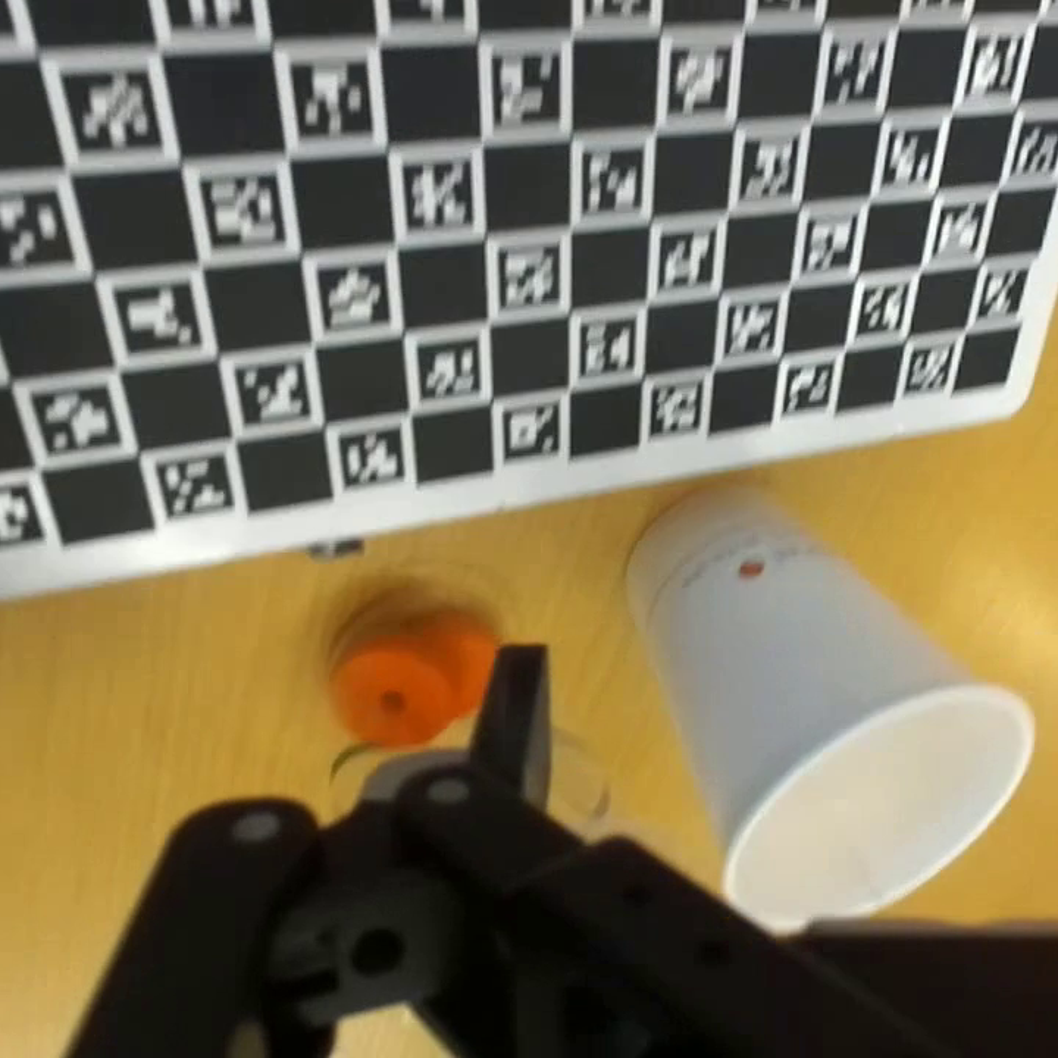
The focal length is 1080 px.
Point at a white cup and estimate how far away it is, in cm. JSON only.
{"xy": [781, 648], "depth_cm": 27.0}
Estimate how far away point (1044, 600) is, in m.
0.441
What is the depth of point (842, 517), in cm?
36.3
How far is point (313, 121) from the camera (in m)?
0.212
